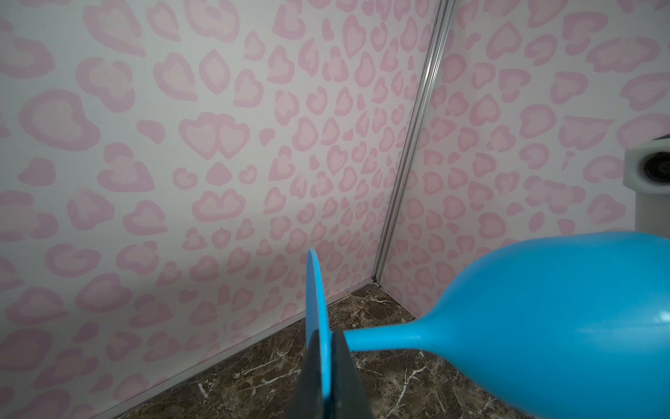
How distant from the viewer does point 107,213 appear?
369mm

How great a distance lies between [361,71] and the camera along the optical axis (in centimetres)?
58.1

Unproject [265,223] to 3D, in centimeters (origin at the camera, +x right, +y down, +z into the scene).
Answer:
(-14.8, 3.3, 56.1)

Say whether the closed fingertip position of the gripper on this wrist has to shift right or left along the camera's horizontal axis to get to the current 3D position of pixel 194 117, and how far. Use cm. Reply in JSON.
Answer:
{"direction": "left", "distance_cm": 22.7}

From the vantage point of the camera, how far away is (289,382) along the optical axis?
552 mm

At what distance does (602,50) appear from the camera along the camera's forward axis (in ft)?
1.538

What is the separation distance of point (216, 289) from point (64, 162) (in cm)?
33.5

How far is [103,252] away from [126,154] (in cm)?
15.7

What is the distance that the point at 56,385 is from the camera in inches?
15.77

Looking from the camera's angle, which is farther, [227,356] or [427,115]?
[427,115]

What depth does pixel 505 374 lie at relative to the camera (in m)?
0.091

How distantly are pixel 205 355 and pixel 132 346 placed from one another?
6.59 inches

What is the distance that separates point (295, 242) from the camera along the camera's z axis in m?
0.642

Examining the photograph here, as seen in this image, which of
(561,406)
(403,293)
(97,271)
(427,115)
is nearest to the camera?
(561,406)

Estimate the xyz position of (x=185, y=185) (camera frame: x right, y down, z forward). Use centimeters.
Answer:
(-25.8, -4.0, 42.7)

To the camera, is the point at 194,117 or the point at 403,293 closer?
the point at 194,117

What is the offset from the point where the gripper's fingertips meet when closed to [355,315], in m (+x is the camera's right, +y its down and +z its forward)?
(0.092, 0.272, 0.667)

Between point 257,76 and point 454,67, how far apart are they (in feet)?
1.853

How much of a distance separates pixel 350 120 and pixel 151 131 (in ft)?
1.413

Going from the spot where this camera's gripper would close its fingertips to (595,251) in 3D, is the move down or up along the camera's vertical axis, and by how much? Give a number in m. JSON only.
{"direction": "up", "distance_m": 0.033}

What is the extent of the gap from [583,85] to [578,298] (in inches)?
26.19

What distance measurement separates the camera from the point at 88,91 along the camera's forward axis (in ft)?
1.026

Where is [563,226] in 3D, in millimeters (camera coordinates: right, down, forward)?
(553, 39, 547)

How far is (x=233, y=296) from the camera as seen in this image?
57.4 centimetres

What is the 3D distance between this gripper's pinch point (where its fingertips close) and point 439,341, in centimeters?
4.9

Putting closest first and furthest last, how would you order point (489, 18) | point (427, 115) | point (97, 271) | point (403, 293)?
point (97, 271) → point (489, 18) → point (427, 115) → point (403, 293)

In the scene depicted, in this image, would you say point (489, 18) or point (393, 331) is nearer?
point (393, 331)
